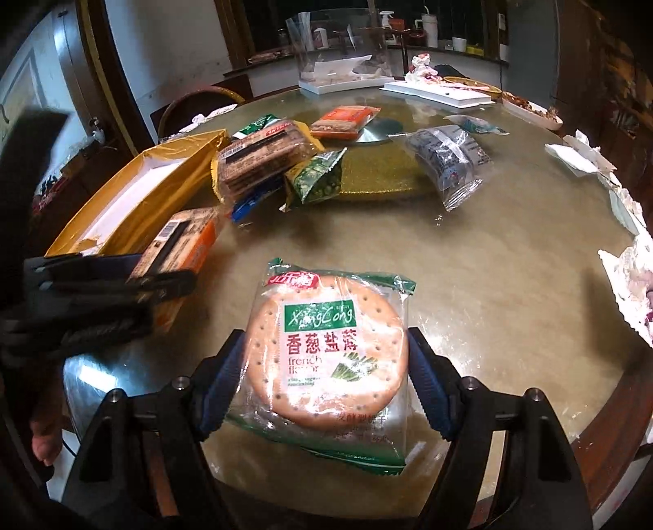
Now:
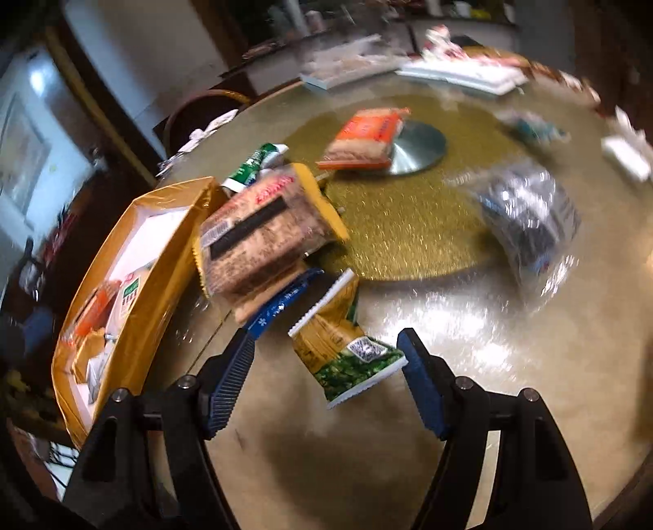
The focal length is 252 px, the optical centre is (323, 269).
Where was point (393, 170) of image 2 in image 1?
[359, 141]
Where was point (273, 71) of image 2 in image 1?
[273, 79]
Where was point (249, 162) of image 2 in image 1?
[255, 123]
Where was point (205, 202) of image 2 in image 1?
[217, 143]
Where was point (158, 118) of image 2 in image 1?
[158, 105]
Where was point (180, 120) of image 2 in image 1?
[179, 108]
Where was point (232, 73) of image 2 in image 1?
[236, 73]
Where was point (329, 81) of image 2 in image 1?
[321, 88]
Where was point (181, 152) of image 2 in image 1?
[181, 132]
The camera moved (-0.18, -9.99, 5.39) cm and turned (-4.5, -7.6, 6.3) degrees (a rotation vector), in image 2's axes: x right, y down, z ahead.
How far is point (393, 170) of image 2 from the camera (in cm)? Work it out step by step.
In image 1: (359, 141)
Lens distortion: too large to triangulate
Depth by eye ≈ 21.6 cm
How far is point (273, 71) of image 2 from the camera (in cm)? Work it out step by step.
In image 1: (273, 79)
Lens distortion: too large to triangulate
Depth by eye ≈ 112.1 cm
